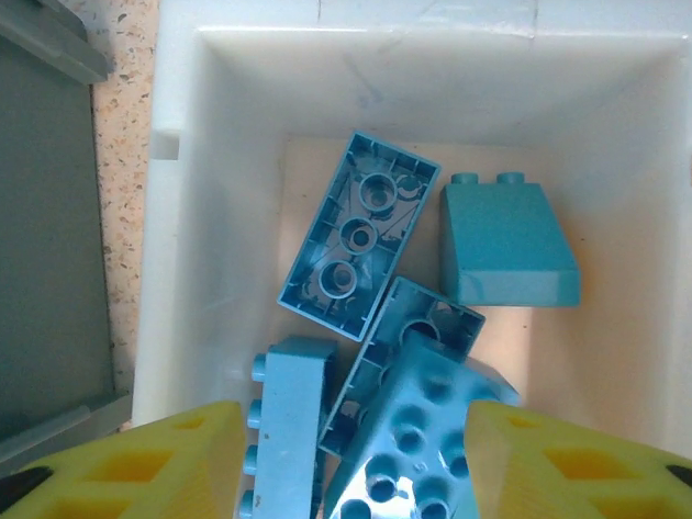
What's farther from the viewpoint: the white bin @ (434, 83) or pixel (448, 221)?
Pixel (448, 221) lies farther out.
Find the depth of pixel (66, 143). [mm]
Pixel (66, 143) sits about 166 mm away.
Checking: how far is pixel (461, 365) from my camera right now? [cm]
Maybe 12 cm.
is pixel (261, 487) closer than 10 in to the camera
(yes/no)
yes
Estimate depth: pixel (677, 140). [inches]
The camera is 3 in from pixel (677, 140).
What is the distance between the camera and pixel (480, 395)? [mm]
I'd estimate 120 mm.
